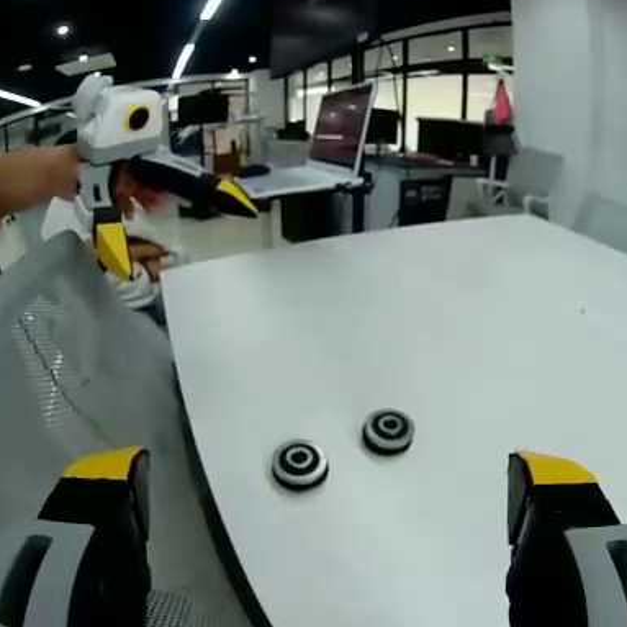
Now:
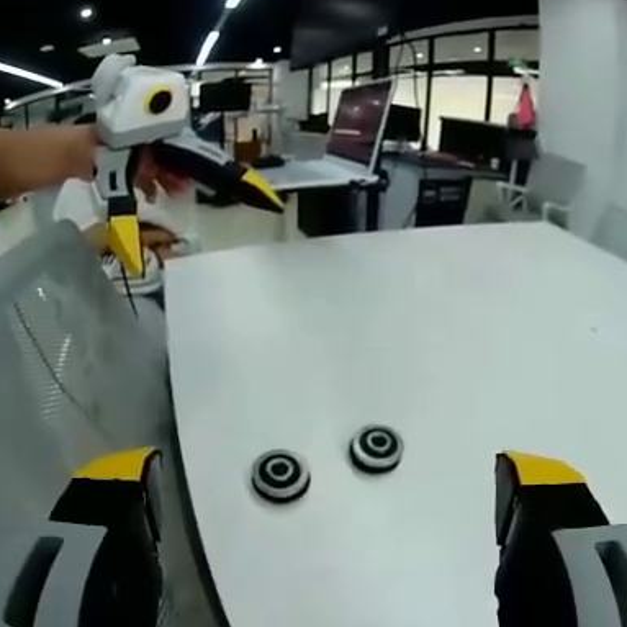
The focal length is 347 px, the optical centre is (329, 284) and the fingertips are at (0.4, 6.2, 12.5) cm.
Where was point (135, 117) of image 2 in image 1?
[115, 133]
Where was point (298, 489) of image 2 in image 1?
[317, 476]
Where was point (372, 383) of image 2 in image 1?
[376, 373]
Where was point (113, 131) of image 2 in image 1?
[95, 148]
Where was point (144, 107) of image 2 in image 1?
[124, 124]
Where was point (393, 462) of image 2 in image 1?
[405, 443]
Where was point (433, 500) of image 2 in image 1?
[446, 478]
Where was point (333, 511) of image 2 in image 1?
[350, 497]
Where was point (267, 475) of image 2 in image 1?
[287, 464]
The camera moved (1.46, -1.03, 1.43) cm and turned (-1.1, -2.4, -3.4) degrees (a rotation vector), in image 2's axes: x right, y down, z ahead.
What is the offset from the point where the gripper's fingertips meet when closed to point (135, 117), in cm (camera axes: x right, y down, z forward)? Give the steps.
In image 1: (115, 133)
Lens distortion: too large to triangulate
Depth ≈ 21.9 cm
Right of the camera ≈ -15.4 cm
Down from the camera ≈ -13.2 cm
Offset = (right, down, depth) - fingertips = (-15.4, -13.2, 21.9) - (0.4, 6.2, 12.5) = (-15.8, -19.4, 9.4) cm
Between the fingers? no
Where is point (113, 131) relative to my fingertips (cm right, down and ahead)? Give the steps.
In image 1: (95, 148)
Lens distortion: too large to triangulate
Depth ≈ 21.4 cm
Right of the camera ≈ -16.9 cm
Down from the camera ≈ -11.9 cm
Offset = (right, down, depth) - fingertips = (-16.9, -11.9, 21.4) - (0.4, 6.2, 12.5) = (-17.3, -18.1, 8.9) cm
Between the fingers? no
